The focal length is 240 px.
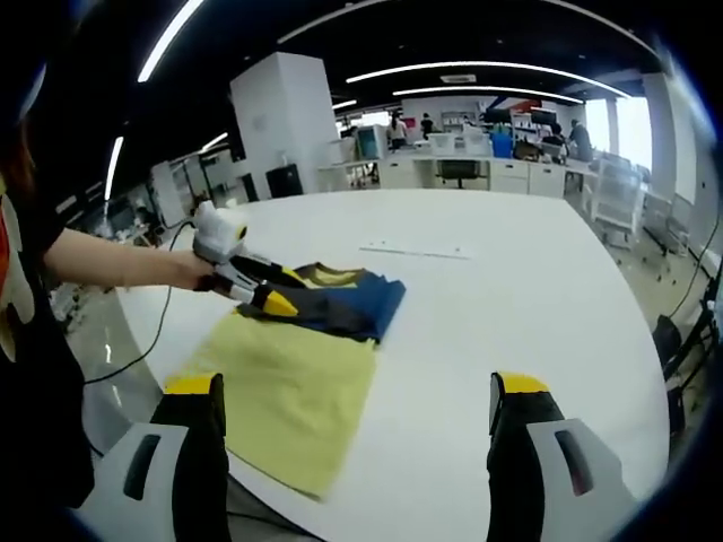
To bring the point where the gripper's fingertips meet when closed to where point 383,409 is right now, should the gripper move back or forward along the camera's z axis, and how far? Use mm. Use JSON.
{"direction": "forward", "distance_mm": 133}

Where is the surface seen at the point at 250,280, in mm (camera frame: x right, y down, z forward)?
(-148, 12, 309)

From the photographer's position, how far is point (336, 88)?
4598mm

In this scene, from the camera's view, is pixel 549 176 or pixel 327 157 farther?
pixel 327 157

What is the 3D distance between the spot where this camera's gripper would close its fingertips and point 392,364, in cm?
20.8

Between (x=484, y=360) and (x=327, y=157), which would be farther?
(x=327, y=157)

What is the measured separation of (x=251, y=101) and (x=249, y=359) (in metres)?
3.509

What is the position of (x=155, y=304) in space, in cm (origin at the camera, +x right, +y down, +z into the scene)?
(-69.8, 11.3, 60.5)

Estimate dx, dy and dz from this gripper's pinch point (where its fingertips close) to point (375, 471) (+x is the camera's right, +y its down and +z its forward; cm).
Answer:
(0.9, 16.0, 6.3)

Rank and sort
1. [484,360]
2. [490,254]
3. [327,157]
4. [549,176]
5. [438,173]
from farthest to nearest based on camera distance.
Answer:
[438,173]
[327,157]
[549,176]
[490,254]
[484,360]

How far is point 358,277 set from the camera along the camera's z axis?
515 millimetres

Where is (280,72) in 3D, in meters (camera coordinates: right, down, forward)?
(-0.949, -2.480, 2.094)

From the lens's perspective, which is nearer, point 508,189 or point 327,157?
point 508,189

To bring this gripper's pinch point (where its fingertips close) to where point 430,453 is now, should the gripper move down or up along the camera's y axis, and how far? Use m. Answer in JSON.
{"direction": "down", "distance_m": 0.143}

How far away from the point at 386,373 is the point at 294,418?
140 mm

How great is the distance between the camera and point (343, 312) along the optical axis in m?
0.418

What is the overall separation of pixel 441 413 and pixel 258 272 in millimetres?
332

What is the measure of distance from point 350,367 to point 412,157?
2.350 m

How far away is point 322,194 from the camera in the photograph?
4.242 ft

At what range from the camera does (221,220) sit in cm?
27.4

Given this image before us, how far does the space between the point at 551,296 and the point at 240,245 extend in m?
0.548

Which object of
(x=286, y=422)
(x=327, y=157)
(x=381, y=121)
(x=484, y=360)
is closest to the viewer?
(x=286, y=422)

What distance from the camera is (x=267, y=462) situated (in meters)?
0.207

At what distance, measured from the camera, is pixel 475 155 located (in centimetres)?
197.4

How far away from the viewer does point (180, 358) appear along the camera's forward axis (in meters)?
0.381

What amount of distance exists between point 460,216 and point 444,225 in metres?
0.095

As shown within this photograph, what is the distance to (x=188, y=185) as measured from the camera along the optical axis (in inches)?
185.26
